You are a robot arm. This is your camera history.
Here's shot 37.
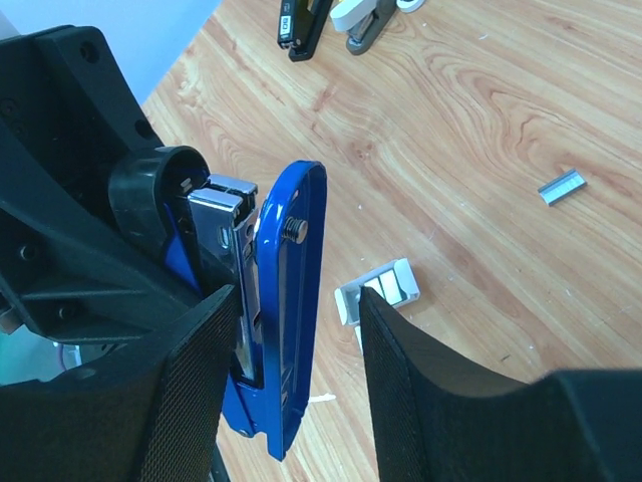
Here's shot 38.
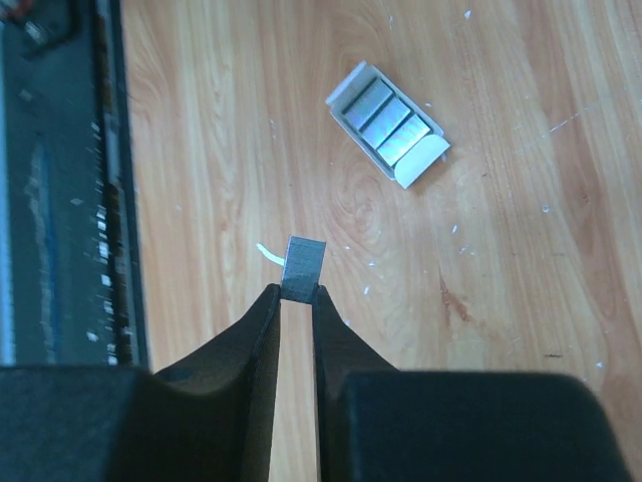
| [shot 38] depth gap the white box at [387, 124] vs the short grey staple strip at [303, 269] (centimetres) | 7.6 |
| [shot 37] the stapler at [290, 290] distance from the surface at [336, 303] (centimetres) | 22.2 |
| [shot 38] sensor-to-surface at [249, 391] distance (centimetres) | 6.4 |
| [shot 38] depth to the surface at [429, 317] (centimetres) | 21.3 |
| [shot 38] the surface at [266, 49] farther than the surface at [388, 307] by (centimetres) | 4.6 |
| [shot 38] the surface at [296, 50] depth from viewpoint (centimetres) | 25.8 |
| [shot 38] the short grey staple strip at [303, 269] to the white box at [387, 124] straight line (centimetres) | 11.1 |
